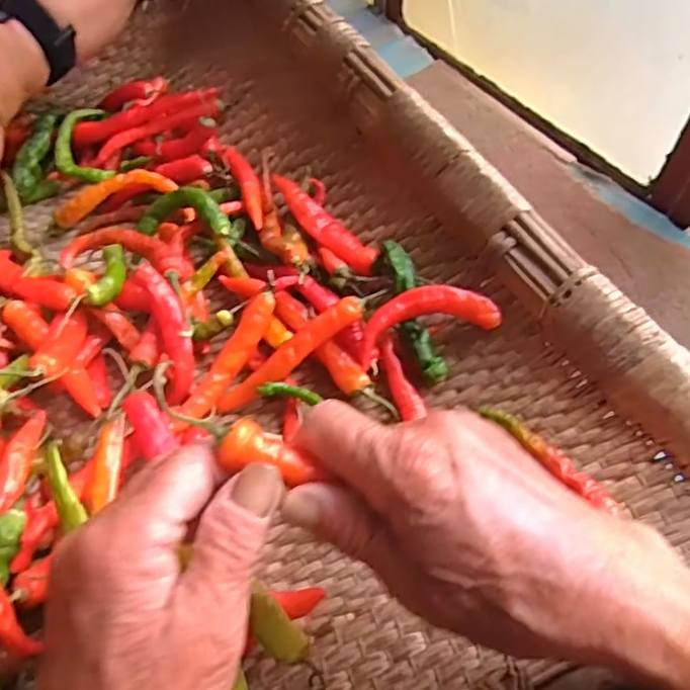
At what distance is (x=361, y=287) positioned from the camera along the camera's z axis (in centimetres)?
38.0

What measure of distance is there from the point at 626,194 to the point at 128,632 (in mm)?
1210

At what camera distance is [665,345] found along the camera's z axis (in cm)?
29.1

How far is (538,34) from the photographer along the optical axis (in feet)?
4.027

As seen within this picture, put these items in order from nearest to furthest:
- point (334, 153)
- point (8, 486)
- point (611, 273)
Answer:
point (8, 486), point (334, 153), point (611, 273)

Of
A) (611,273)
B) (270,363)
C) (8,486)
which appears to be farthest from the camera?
(611,273)

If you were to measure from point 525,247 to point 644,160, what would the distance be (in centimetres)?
98.7

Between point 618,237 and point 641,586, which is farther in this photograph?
point 618,237

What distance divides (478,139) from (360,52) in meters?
0.965

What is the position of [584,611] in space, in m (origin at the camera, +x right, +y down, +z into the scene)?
(0.072, 0.081, 0.184)

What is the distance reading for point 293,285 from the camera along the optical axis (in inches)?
14.66

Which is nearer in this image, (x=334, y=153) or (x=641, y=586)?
(x=641, y=586)

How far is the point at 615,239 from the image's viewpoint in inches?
43.14

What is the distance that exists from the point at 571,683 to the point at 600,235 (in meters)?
0.992

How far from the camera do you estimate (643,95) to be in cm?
109.8

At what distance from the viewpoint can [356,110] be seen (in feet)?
1.319

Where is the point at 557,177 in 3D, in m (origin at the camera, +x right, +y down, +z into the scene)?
(0.411, -0.324, 1.177)

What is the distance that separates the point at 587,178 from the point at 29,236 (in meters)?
1.050

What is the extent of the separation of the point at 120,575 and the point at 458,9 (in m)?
1.446

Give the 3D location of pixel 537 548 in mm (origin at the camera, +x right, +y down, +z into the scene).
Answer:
(60, 63, 189)

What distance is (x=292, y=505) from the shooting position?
0.207 metres

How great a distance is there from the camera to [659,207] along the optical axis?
114.6 centimetres

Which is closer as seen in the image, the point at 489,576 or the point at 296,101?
the point at 489,576
